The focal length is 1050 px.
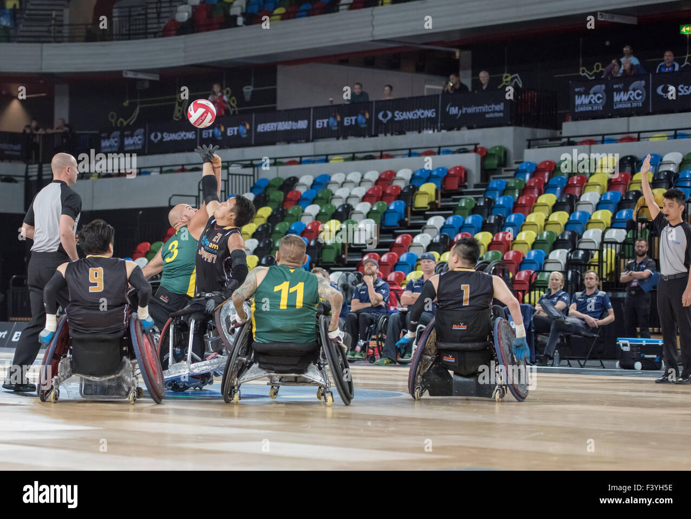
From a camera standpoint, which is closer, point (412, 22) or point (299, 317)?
point (299, 317)

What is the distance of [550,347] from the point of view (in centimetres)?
1448

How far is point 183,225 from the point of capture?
30.5 ft

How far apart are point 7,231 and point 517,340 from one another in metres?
23.4

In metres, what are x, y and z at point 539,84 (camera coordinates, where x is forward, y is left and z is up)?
(27.79, -5.13, 4.61)

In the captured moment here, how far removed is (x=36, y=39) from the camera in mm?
32926

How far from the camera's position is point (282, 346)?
7.67 metres

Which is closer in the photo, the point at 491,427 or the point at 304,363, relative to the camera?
the point at 491,427

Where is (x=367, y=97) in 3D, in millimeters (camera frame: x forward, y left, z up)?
(26265, -548, 4042)

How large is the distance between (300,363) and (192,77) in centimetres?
2725

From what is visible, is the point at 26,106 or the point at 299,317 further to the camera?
the point at 26,106

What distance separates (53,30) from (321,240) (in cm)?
1622

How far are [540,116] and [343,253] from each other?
591cm

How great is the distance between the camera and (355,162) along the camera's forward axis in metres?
24.6

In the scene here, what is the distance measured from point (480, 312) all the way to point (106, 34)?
26.9 metres

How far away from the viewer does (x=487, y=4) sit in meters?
25.4

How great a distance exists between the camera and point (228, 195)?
24740 millimetres

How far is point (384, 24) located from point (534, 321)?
1422 cm

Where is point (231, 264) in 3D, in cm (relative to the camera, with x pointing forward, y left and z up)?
(866, 94, -4)

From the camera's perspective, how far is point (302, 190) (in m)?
24.2

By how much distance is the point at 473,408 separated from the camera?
7568 mm

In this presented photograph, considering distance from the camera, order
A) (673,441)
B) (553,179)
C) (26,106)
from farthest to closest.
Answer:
(26,106) > (553,179) > (673,441)

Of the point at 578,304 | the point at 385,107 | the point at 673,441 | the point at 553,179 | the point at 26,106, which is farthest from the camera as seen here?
the point at 26,106
